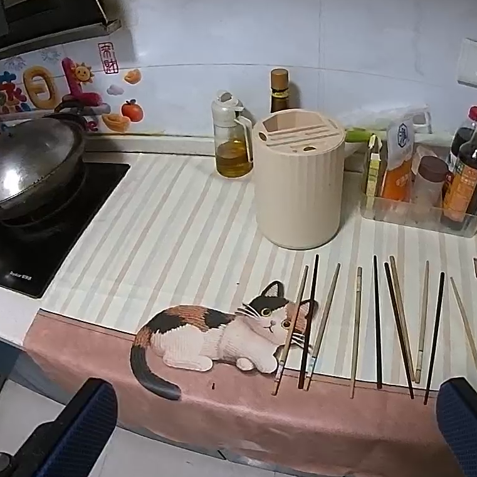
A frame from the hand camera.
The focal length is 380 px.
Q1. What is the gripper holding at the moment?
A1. Nothing

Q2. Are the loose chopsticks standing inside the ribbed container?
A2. No, they are lying spread out on the counter covering.

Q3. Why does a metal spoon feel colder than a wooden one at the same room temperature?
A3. Metal conducts heat away from your hand faster than wood does.

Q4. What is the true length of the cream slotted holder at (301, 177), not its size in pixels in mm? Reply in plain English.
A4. The maximum extent of the cream slotted holder at (301, 177) is roughly 240 mm.

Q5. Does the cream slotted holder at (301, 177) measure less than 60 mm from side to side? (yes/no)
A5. no

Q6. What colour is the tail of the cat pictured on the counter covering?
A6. Dark grey or black

